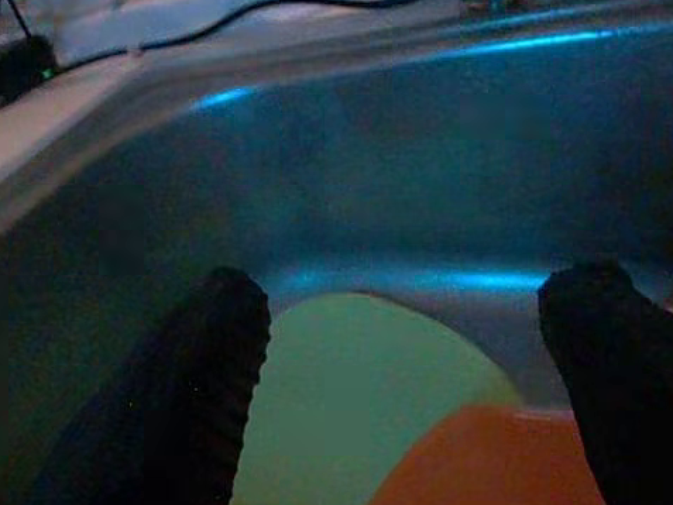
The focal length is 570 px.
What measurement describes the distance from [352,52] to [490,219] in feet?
0.441

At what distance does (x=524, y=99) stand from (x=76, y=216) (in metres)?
0.270

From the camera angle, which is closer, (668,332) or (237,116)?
(668,332)

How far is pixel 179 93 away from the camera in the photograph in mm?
385

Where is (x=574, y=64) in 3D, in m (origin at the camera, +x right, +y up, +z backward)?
(0.122, 0.097, -0.279)

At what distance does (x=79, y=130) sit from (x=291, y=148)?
0.142m

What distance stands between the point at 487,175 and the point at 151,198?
0.708 ft

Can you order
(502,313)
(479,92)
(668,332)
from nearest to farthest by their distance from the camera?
(668,332) < (479,92) < (502,313)

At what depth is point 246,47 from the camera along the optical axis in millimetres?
400

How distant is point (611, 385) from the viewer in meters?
0.076

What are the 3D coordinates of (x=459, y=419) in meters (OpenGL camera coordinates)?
(0.048, -0.065, -0.218)

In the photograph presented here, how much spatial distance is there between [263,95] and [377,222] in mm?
112

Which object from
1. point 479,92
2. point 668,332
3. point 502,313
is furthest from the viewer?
point 502,313

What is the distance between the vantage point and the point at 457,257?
0.380 meters

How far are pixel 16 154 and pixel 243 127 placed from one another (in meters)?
0.158

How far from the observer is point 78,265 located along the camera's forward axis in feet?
1.137

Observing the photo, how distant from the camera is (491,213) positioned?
350 mm

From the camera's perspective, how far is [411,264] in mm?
395

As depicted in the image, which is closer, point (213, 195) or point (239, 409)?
point (239, 409)

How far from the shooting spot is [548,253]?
350 millimetres

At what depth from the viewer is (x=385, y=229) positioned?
38.8 cm

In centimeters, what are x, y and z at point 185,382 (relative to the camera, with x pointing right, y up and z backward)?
(-1.9, -1.6, -7.1)

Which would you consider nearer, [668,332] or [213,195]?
[668,332]
